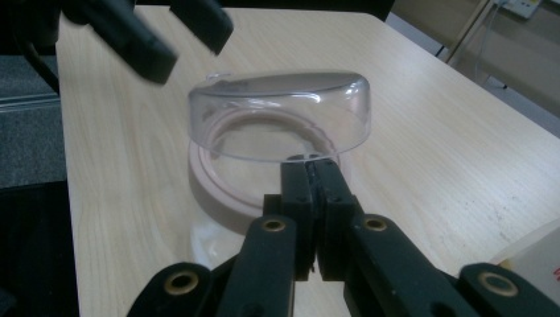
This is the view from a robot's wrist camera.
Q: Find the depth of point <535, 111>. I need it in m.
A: 1.144 metres
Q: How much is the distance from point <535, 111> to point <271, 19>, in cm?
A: 122.2 centimetres
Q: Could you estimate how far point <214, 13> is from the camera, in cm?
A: 17.2 centimetres
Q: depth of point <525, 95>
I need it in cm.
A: 112.9 centimetres
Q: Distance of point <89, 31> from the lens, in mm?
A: 354 millimetres
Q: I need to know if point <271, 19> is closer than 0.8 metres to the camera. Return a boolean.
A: true
